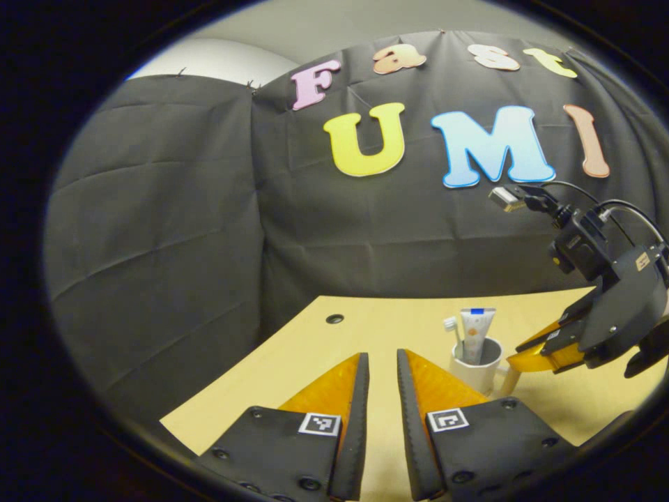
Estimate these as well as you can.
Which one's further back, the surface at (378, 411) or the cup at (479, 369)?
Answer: The surface at (378, 411)
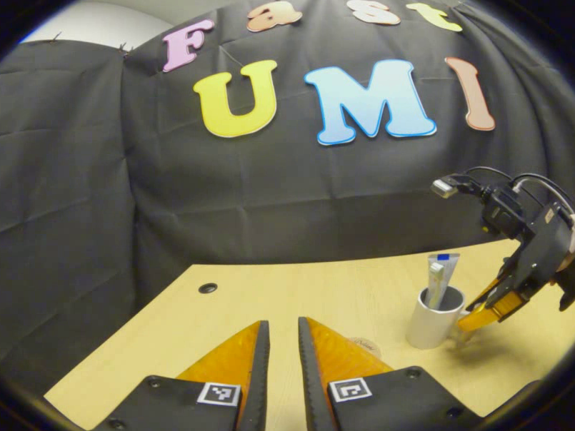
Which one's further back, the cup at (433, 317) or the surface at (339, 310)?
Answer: The surface at (339, 310)
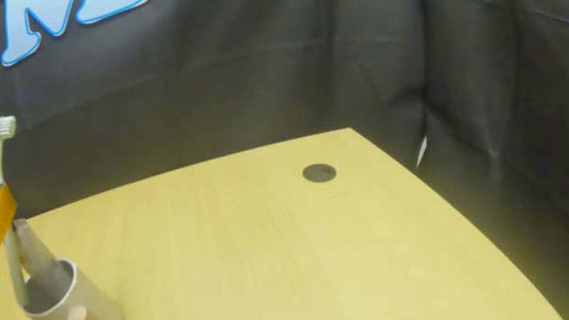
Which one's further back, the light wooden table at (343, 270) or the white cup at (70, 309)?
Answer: The light wooden table
